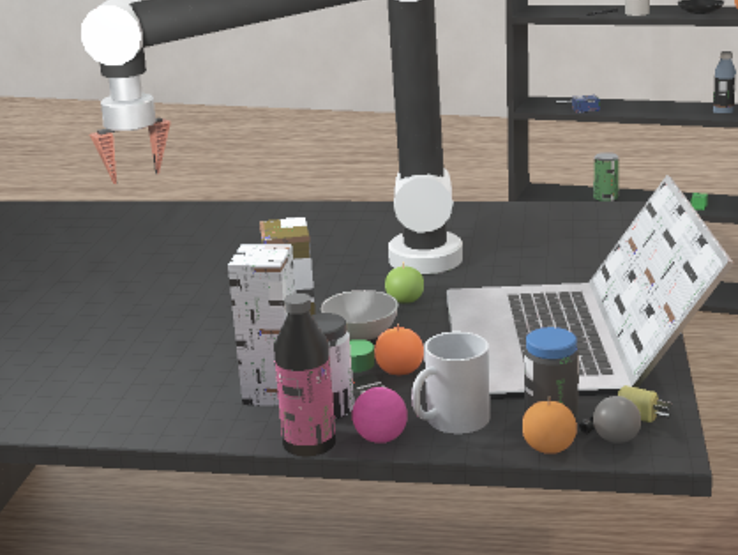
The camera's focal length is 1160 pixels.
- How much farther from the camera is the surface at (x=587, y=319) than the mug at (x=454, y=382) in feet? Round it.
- by 1 ft
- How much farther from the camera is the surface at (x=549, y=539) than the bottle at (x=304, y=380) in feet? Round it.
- by 3 ft
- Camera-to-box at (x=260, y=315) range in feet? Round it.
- About 5 ft from the camera.
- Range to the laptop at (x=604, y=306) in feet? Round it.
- Roughly 6 ft from the viewpoint.
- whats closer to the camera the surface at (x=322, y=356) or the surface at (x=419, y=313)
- That's the surface at (x=322, y=356).
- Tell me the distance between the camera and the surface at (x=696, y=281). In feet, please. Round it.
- Close to 5 ft.
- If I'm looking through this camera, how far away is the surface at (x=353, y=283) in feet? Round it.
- I'd estimate 6 ft.
